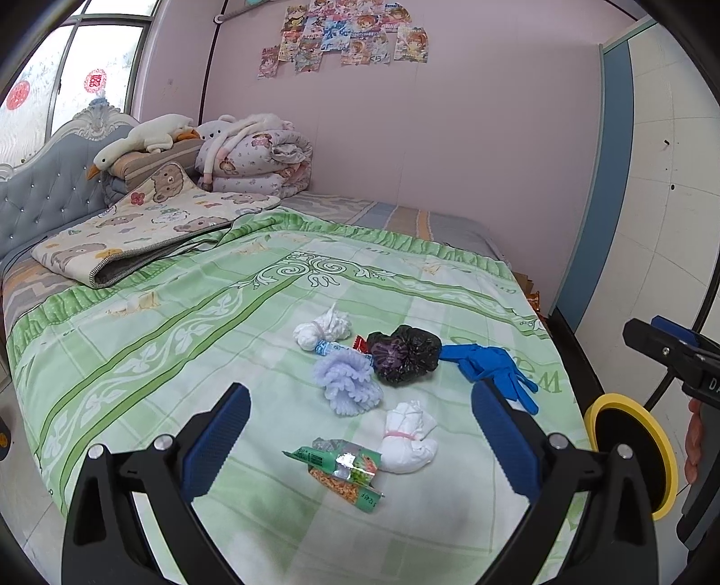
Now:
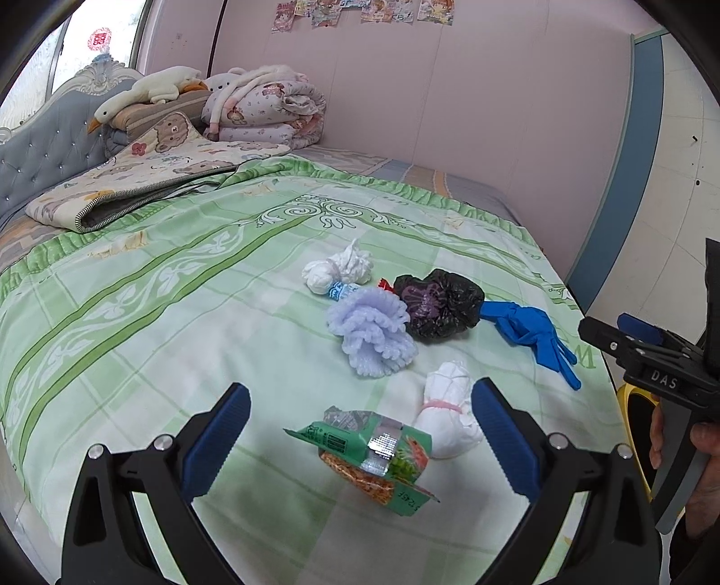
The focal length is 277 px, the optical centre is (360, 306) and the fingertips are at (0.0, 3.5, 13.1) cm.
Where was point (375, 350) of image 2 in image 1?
[348, 395]
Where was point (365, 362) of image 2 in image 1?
[343, 405]
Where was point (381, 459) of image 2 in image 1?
[345, 469]
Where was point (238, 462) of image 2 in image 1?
[247, 476]
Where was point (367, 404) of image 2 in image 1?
[345, 435]
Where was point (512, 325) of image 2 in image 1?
[472, 365]
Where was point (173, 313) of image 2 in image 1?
[191, 369]
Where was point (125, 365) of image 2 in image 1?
[157, 410]
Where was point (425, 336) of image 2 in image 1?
[391, 381]
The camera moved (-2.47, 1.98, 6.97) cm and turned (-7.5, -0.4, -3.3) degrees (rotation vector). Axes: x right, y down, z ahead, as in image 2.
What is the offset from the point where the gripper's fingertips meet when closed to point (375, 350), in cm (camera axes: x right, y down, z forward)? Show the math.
Match in image 1: (348, 395)
Lens distortion: small
With the camera's turn undone = (348, 395) rotated by (7.5, 0.4, 3.3) degrees = (346, 356)
Disparity in x = 346 - 375 = -29 px
Pixels from centre = 346 - 360 = -14 px
Depth = (focal length * move right - pixels from centre * move ahead) / disparity = (277 * (-2.47) - (-14) * 6.97) / (-29) = (-684.19 - (-97.58)) / (-29) = -586.61 / (-29) = 20.2 cm
Right of the camera = (x - centre x) * depth / focal length = (375 - 360) * 20.2 / 277 = 1.1 cm
Down from the camera = (y - centre y) * depth / focal length = (350 - 306) * 20.2 / 277 = 3.2 cm
Offset = (right, down, depth) - fingertips = (1.1, 3.2, 20.2) - (0.0, 3.5, 13.1) = (1.1, -0.3, 7.1) cm
Would the fingertips close on that exact spot? no
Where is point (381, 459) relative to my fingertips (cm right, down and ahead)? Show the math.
Match in image 1: (345, 469)
Lens distortion: too large to triangulate
Depth ≈ 11.1 cm
Right of the camera ≈ 0.9 cm
Down from the camera ≈ 6.9 cm
Offset = (right, down, depth) - fingertips = (0.9, 6.9, 11.1) - (0.0, 3.5, 13.1) = (0.9, 3.4, -2.0) cm
Would the fingertips close on that exact spot? no
